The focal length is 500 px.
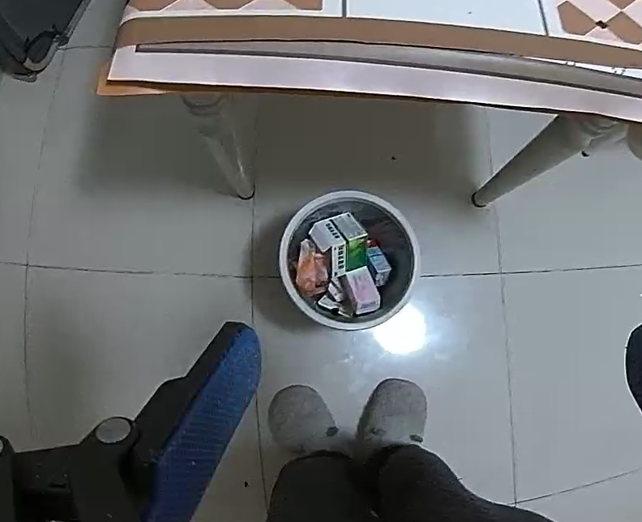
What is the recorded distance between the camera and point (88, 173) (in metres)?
1.061

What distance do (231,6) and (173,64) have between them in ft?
0.254

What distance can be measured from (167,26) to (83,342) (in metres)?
0.811

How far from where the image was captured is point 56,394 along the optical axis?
3.211 ft

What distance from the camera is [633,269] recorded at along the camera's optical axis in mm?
1106

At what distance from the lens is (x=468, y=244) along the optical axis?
1.092 meters

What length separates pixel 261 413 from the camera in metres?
1.015

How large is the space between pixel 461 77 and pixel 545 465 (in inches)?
38.39

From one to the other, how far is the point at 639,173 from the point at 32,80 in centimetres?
167.3

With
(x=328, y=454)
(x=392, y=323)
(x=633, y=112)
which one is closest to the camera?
(x=633, y=112)

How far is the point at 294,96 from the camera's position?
3.696ft

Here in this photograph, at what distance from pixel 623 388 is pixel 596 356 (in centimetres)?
12.7

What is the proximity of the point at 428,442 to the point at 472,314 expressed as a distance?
30.7cm

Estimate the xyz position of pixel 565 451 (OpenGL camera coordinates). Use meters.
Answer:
(0.553, -0.480, -1.029)

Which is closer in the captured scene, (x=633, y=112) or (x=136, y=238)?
(x=633, y=112)

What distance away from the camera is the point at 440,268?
108.0 centimetres

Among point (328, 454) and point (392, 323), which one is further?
point (392, 323)

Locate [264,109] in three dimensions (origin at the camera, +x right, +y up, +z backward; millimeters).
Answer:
(-139, 345, -1117)

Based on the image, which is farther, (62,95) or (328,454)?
(62,95)

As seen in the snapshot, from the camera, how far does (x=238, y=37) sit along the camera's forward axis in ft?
1.343

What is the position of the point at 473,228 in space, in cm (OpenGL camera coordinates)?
(34.9, 7.1, -109.8)

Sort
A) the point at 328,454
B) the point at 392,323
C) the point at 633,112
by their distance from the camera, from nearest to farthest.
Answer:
the point at 633,112 < the point at 328,454 < the point at 392,323

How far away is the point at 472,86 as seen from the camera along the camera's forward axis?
427 mm
